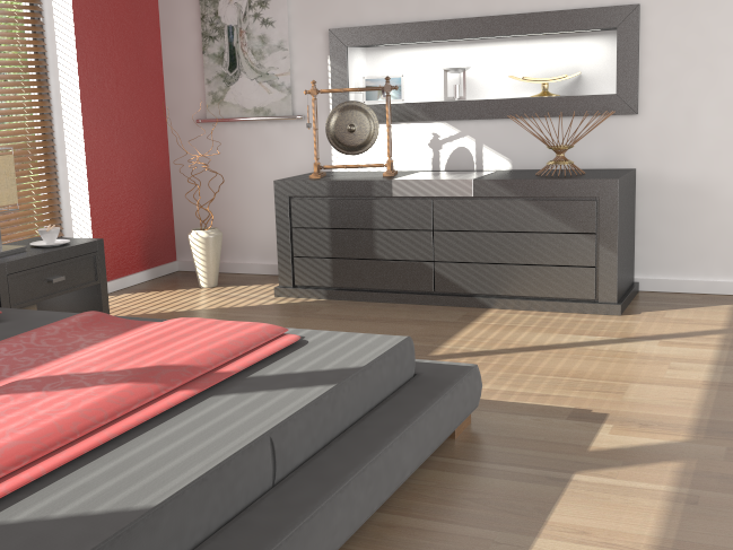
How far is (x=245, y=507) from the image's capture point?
6.95 ft

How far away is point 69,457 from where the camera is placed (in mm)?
2021

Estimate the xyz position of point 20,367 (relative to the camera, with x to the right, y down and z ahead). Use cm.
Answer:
(-95, 26, 270)

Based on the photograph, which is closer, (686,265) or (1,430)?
(1,430)

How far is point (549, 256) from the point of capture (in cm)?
465

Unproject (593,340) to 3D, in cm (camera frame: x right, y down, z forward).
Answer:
(91, 27, 414)

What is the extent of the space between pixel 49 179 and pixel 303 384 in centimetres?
319

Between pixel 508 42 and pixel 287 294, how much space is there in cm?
176

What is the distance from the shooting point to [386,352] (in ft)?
9.38

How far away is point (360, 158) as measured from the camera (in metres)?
5.52

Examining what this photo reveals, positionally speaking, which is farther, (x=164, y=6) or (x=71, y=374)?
(x=164, y=6)

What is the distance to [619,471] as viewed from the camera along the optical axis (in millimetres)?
2758

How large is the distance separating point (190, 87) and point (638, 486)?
399 cm

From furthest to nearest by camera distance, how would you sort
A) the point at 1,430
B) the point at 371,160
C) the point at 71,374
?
1. the point at 371,160
2. the point at 71,374
3. the point at 1,430

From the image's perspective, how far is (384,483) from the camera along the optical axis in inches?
95.4

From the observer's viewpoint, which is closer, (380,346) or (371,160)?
(380,346)

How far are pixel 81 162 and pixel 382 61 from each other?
1750 mm

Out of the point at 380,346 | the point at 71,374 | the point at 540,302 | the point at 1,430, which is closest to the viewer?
the point at 1,430

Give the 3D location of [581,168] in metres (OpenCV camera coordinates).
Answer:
(1.06, -0.53, 5.08)

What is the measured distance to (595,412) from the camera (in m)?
3.25

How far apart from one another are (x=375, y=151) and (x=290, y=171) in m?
0.53

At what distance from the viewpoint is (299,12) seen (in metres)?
5.50

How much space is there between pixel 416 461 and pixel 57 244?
93.2 inches
